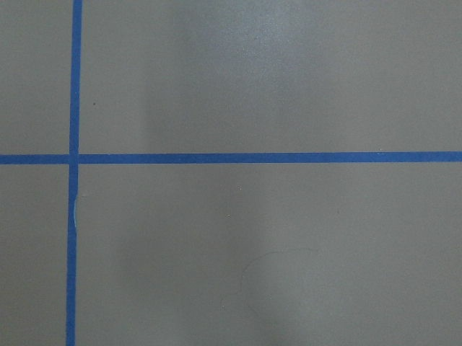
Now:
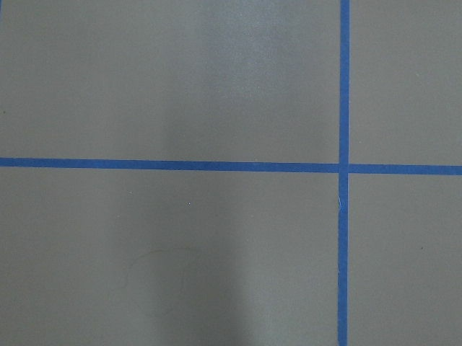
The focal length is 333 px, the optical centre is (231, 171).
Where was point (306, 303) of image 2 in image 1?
[443, 307]
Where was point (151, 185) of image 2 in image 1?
[264, 181]
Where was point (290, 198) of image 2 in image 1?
[422, 191]
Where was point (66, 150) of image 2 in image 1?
[165, 144]
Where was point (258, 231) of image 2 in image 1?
[387, 228]
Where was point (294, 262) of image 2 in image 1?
[429, 262]
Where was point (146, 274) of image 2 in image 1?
[261, 278]
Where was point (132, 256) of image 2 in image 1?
[245, 260]
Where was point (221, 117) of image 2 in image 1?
[340, 102]
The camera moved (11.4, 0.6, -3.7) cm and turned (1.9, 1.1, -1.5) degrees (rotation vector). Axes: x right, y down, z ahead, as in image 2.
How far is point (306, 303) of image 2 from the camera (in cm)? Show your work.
Match in image 1: (443, 307)
Lens distortion: small
Corrected for the turn = (443, 307) rotated by (-1.9, -1.1, 1.5) degrees = (433, 324)
Parallax in x = 433 - 306 = 127 px
Pixels from centre = 433 - 231 = 202 px
Depth = (focal length * move right - pixels from centre * move ahead) / parallax = (333 * 11.4 - 202 * (-3.7)) / 127 = (3796.2 - (-747.4)) / 127 = 4543.6 / 127 = 35.8 cm
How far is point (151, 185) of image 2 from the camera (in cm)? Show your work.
Match in image 1: (264, 181)
Lens distortion: small
Corrected for the turn = (264, 181) rotated by (-1.9, -1.1, 1.5) degrees = (257, 193)
Parallax in x = 257 - 151 = 106 px
Pixels from centre = 257 - 231 = 26 px
Depth = (focal length * move right - pixels from centre * move ahead) / parallax = (333 * 11.4 - 26 * (-3.7)) / 106 = (3796.2 - (-96.2)) / 106 = 3892.4 / 106 = 36.7 cm
